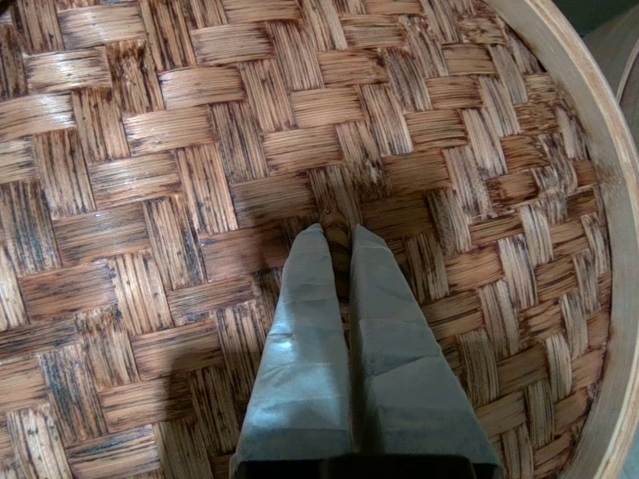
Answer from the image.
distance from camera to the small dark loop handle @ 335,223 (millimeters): 156
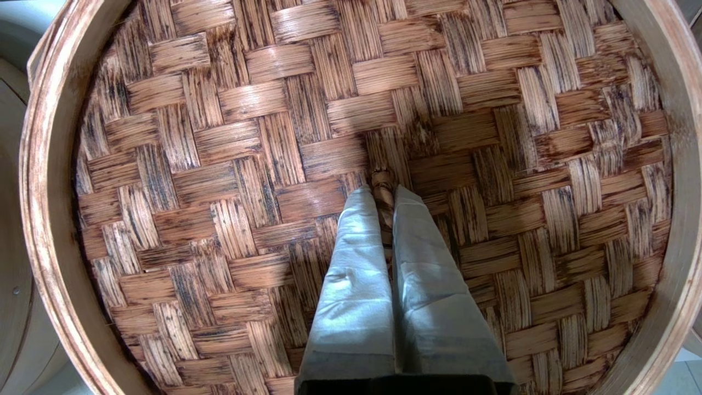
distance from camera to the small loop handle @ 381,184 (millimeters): 144
